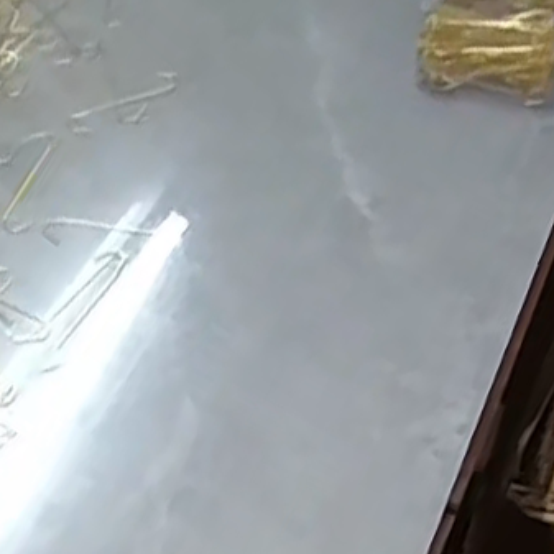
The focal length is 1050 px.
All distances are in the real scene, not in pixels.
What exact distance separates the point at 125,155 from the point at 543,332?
368 millimetres

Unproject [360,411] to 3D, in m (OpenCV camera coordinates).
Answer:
(0.033, 0.053, 0.408)

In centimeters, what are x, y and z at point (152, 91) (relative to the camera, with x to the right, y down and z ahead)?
(-6.1, -9.1, 52.9)

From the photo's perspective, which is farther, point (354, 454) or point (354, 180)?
point (354, 180)

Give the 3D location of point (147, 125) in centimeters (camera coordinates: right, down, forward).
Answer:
(-6.2, -7.3, 51.9)

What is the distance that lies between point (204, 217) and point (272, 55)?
133 millimetres

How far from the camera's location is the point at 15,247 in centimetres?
46.3

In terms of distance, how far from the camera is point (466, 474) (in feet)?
1.349

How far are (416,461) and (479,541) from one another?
3.99 inches

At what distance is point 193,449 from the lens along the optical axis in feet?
1.306

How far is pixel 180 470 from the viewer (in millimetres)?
392

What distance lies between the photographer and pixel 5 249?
462 millimetres

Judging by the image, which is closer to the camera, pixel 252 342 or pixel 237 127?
pixel 252 342

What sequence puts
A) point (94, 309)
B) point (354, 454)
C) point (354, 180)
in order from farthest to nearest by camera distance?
point (354, 180)
point (94, 309)
point (354, 454)

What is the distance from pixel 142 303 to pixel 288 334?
2.47 inches

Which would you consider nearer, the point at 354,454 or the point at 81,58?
the point at 354,454

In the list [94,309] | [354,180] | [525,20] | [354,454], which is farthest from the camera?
[525,20]

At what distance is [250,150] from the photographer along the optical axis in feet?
1.693

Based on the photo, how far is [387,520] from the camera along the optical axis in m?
0.386

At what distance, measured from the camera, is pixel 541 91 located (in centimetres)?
53.8

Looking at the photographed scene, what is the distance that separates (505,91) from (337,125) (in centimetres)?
9.0

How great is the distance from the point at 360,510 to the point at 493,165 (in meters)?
0.203

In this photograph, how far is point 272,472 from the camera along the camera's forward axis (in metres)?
0.389
